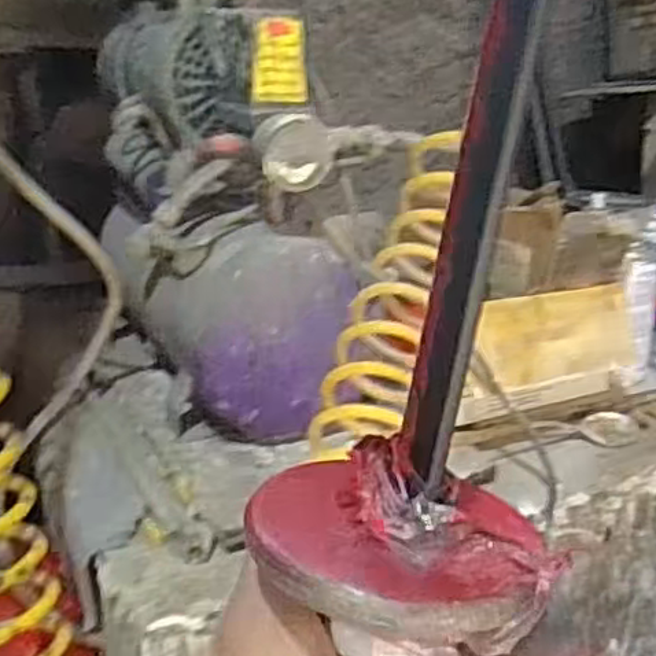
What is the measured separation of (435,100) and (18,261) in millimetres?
753

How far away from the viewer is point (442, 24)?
1366mm

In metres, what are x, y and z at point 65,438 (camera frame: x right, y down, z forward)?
(-0.212, 0.090, 0.731)

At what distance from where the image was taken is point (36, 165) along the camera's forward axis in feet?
3.481

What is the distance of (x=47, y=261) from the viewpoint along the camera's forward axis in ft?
3.055

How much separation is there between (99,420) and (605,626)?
1.486 feet

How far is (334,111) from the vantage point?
4.445 feet

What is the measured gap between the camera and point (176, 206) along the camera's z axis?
2.287 feet

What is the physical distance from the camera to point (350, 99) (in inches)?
53.38

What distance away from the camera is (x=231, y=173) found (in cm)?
69.2

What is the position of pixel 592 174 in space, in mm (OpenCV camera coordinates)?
(467, -270, 1454)

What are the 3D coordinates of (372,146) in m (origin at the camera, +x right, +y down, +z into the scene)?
(0.037, -0.144, 0.671)

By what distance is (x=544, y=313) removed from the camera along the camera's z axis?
70.3cm

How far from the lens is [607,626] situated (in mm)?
686
